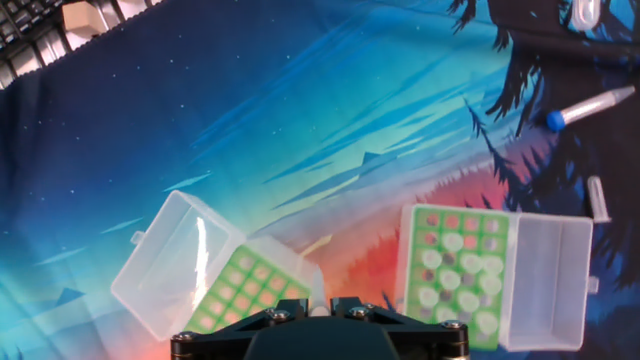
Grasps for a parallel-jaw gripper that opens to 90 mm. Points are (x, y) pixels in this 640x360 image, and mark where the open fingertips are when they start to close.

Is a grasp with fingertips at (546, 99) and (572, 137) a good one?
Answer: Yes

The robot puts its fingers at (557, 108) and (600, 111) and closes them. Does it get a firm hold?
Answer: No

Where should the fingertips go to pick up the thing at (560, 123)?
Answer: [[564, 99], [581, 127]]

